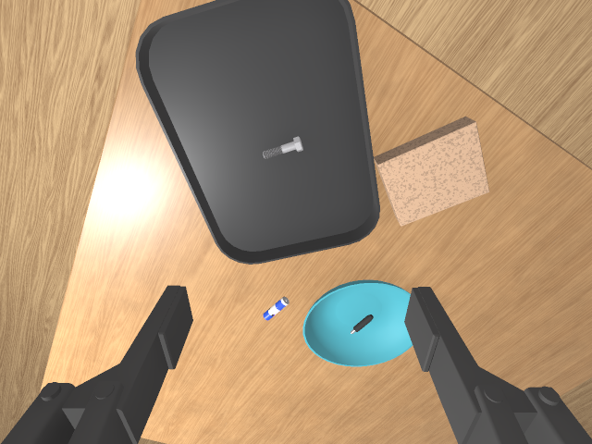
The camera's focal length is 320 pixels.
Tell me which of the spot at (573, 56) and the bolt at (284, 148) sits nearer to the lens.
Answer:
the bolt at (284, 148)
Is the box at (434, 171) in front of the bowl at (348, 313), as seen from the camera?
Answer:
yes
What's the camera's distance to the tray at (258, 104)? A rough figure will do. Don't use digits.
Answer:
thirty-seven centimetres
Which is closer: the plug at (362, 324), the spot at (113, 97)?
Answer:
the plug at (362, 324)
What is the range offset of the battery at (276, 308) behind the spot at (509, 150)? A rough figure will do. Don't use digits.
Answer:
twelve centimetres
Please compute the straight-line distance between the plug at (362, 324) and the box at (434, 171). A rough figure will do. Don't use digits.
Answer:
twenty-eight centimetres
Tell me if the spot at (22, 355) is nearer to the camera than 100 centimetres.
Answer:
no
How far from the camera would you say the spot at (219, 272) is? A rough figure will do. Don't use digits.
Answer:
forty-nine centimetres
